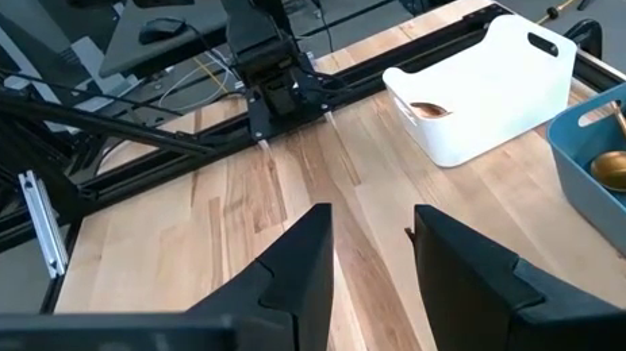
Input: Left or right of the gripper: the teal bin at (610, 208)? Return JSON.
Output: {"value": "right"}
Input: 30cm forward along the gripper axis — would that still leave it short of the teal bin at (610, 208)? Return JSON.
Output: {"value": false}
